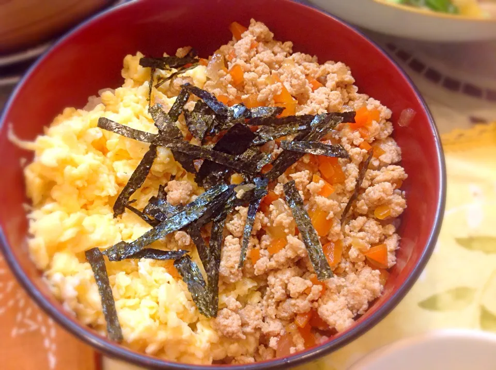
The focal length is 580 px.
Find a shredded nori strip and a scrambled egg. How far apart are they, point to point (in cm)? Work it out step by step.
Shredded nori strip: pixel (167, 225), depth ≈ 19.1 cm
Scrambled egg: pixel (90, 223), depth ≈ 18.9 cm
Offset across the image ≈ 2.5 cm
Depth offset = 19.1 − 18.9 = 0.2 cm
Straight-line distance = √(offset across the image² + depth offset²) = √(2.5² + 0.2²) = 2.5 cm
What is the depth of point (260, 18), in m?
0.216
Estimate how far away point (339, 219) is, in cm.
19.6
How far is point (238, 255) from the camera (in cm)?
18.9
